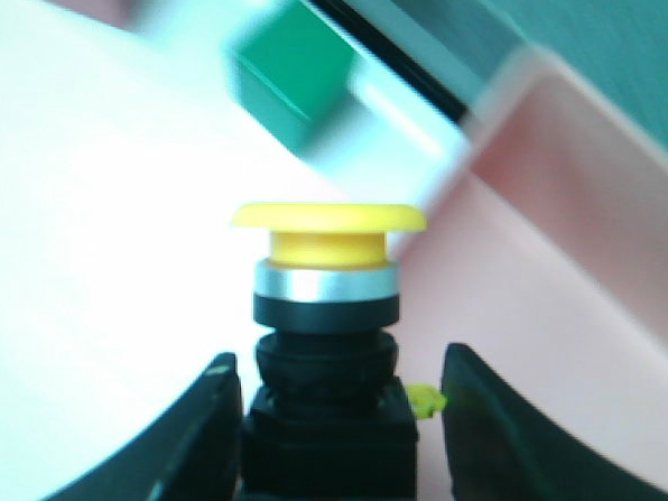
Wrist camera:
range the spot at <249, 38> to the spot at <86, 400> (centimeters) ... 19.2
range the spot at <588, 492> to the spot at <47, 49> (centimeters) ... 32.9
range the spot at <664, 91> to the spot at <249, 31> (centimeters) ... 19.1
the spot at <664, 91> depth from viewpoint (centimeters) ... 24.2
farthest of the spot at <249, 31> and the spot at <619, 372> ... spot at <619, 372>
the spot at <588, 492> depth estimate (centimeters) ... 6.8
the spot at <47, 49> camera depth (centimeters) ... 30.2
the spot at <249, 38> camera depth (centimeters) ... 26.6
